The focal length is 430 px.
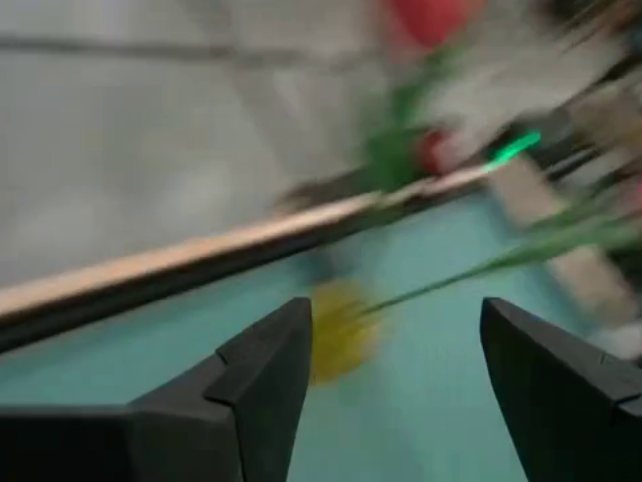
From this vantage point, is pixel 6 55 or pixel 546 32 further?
pixel 546 32

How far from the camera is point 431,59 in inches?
6.02

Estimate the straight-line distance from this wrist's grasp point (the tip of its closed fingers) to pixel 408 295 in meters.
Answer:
0.39

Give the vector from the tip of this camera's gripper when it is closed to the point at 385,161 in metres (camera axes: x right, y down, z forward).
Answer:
(0.011, -0.059, 0.102)

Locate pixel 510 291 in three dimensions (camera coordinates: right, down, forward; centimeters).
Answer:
(26.5, 7.0, 58.1)

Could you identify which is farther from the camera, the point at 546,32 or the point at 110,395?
the point at 546,32

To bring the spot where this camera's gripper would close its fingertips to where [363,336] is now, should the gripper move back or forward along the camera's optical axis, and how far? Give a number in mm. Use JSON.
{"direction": "forward", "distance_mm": 211}

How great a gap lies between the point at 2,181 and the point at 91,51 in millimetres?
678

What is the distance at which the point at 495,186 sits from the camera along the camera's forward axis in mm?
711

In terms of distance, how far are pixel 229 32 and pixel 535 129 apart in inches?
60.92

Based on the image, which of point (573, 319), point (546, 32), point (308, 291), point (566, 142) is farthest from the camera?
point (546, 32)

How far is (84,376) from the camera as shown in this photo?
308 mm

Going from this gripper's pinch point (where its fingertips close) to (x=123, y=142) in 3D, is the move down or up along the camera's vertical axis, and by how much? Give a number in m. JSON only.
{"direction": "up", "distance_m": 0.349}

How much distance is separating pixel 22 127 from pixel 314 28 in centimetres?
174.8

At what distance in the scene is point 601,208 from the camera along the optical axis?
0.825 ft

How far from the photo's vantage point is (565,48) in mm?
4712

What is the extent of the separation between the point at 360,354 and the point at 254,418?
0.872 feet

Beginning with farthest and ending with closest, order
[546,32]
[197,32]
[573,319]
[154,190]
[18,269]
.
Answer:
[546,32] → [197,32] → [154,190] → [18,269] → [573,319]

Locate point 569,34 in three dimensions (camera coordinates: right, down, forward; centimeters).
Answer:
(282.0, -235.6, 465.5)

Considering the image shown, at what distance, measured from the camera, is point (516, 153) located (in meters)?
2.04

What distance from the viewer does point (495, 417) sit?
447 millimetres

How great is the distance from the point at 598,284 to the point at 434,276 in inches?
14.93

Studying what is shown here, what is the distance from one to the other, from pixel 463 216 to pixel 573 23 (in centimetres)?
536.3

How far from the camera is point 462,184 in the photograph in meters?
0.66

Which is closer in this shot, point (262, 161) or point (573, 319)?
point (573, 319)

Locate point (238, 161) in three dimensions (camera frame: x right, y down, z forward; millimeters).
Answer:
(-310, -305, 1702)

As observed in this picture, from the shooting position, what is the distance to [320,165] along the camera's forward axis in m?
1.90
